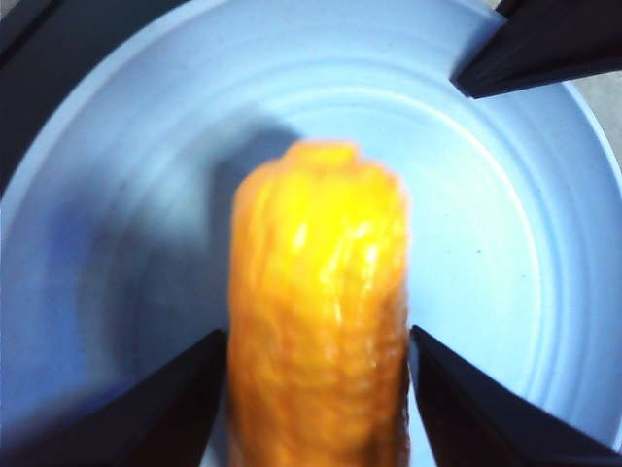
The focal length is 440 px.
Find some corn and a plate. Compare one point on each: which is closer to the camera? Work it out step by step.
Corn: at (316, 322), depth ~ 10.2 cm
Plate: at (505, 244), depth ~ 17.5 cm
Depths: 10.2 < 17.5
Answer: corn
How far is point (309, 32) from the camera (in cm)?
13.9
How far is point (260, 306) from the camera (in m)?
0.11
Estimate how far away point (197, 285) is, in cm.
13.6
